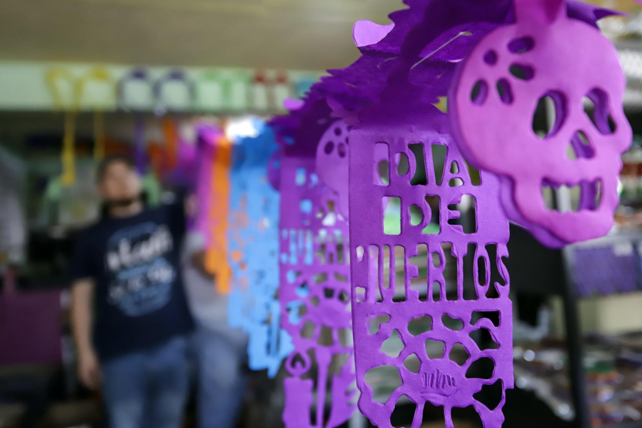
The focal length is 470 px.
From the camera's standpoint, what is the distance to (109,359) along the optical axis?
5.71 ft

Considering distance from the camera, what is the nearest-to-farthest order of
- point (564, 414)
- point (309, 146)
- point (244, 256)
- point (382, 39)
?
point (382, 39)
point (309, 146)
point (244, 256)
point (564, 414)

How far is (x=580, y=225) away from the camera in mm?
383

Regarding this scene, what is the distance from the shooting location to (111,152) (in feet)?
8.22

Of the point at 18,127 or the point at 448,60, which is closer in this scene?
the point at 448,60

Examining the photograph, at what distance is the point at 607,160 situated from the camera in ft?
1.31

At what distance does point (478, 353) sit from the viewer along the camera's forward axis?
509 millimetres

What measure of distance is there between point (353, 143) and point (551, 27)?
0.21m

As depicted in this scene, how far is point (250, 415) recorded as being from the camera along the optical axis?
227 cm

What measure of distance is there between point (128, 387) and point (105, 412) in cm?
51

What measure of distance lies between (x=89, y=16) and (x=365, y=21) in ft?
6.60

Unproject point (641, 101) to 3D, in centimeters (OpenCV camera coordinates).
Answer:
(127, -45, 184)

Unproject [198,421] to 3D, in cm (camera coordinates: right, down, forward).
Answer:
(-58, 98, 220)

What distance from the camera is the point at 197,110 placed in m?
2.57

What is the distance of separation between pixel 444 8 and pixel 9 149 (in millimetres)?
2681

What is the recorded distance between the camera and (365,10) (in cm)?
202

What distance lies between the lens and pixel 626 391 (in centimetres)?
160

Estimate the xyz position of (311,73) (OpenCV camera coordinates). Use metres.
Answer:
(-0.06, -0.90, 2.98)

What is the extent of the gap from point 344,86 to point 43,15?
204 cm

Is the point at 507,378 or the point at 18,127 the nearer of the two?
the point at 507,378

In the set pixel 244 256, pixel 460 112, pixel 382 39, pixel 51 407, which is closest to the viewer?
pixel 460 112

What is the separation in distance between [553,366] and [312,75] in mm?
2128

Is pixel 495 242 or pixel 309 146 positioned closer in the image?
pixel 495 242
